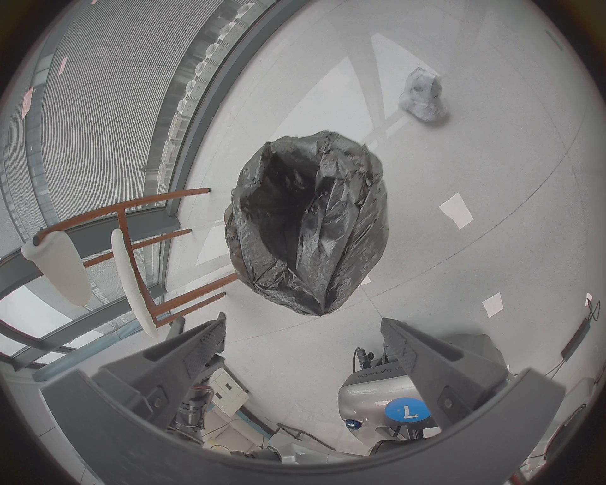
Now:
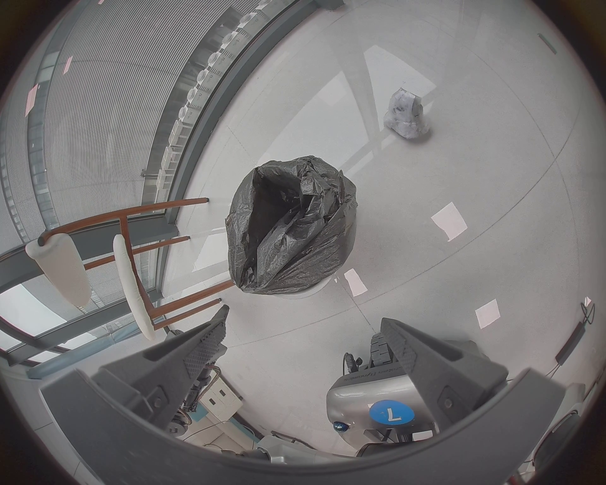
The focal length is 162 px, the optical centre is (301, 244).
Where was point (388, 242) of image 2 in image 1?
[403, 230]
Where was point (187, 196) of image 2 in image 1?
[187, 187]
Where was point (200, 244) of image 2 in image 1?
[203, 237]
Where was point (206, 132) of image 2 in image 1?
[206, 120]
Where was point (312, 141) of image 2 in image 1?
[321, 124]
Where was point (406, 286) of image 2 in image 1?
[422, 278]
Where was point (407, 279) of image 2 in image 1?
[423, 270]
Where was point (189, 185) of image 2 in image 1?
[190, 176]
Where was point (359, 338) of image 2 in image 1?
[371, 332]
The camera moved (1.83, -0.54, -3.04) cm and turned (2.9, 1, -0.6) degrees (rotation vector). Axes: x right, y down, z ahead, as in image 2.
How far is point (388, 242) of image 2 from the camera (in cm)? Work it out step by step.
Same point in image 1: (403, 230)
Lens distortion: too large to triangulate
Depth by eye: about 38.7 cm
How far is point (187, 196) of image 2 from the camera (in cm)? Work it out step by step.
Same point in image 1: (187, 187)
Lens distortion: too large to triangulate
Depth by eye: about 80.3 cm
